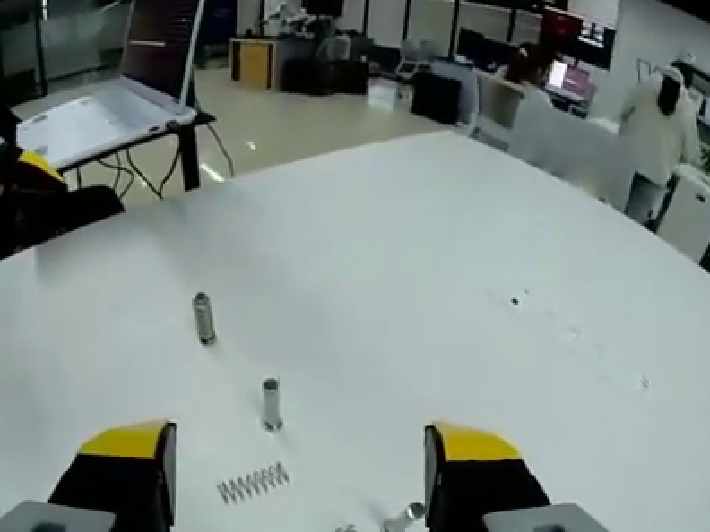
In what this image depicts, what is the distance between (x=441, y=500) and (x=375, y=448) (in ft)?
0.751

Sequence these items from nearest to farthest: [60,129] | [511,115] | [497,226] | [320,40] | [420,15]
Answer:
1. [60,129]
2. [497,226]
3. [511,115]
4. [320,40]
5. [420,15]

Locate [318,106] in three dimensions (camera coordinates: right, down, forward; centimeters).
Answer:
(-39.9, -194.4, 433.2)

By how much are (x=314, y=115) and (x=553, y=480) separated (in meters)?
4.177

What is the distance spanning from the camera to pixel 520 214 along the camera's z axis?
674 mm

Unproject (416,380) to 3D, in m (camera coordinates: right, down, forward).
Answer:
(0.060, 0.107, 0.344)

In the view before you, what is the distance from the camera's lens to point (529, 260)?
1.787 ft

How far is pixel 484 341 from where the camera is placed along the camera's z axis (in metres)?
0.396

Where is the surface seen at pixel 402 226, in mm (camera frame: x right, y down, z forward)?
(73, -59, 573)

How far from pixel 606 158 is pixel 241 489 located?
1.298 m

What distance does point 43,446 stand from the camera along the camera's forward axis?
0.211 meters

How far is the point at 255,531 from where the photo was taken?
0.694 feet

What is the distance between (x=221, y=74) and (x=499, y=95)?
16.464 ft

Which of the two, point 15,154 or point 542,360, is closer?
point 15,154

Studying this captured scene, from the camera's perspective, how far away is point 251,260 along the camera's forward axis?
45.9 centimetres

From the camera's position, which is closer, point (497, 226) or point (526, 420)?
point (526, 420)

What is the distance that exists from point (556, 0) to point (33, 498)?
6.537m

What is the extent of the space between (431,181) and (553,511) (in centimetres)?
71.8

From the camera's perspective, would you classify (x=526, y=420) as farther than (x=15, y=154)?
Yes

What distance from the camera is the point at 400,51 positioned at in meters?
4.871

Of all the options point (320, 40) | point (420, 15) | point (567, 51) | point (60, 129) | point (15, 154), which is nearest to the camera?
point (15, 154)

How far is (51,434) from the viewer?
0.729ft

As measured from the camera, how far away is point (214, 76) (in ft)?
17.463
